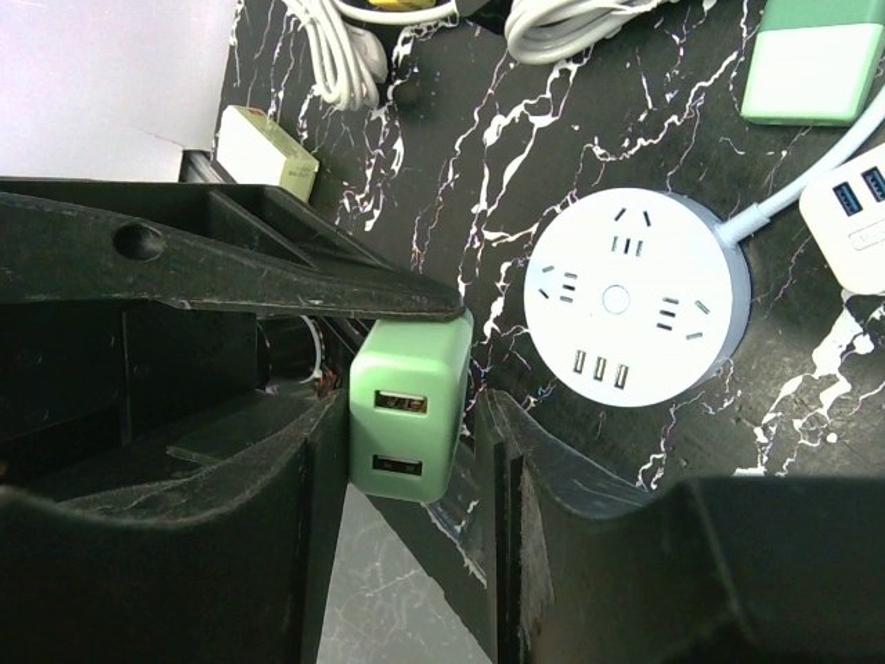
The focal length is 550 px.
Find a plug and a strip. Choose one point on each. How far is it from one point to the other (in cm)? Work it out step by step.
Plug: pixel (405, 410), depth ≈ 12.8 cm
Strip: pixel (635, 296), depth ≈ 26.1 cm
Difference across the image ≈ 10.7 cm
Depth difference = 26.1 - 12.8 = 13.3 cm
Total distance = sqrt(difference across the image^2 + depth difference^2) = sqrt(10.7^2 + 13.3^2) = 17.1 cm
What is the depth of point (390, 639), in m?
0.48
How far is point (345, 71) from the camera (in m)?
0.36
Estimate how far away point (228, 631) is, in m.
0.06
